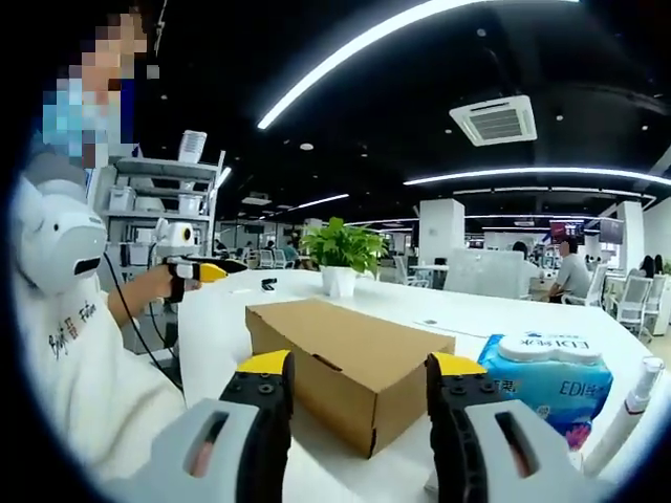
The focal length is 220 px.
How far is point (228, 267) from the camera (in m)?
0.377
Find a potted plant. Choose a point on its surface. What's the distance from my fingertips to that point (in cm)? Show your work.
Where the fingertips would meet: at (371, 345), depth ≈ 12.8 cm
Potted plant: at (346, 250), depth ≈ 88.0 cm
Forward = object depth - fingertip depth = 88.0 - 12.8 = 75.2 cm
Right of the fingertips ≈ -3.8 cm
Down from the fingertips ≈ -7.4 cm
Straight-line distance = sqrt(forward^2 + right^2 + down^2) = sqrt(75.2^2 + (-3.8)^2 + (-7.4)^2) = 75.7 cm
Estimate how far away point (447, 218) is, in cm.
506.7
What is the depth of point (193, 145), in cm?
167.0
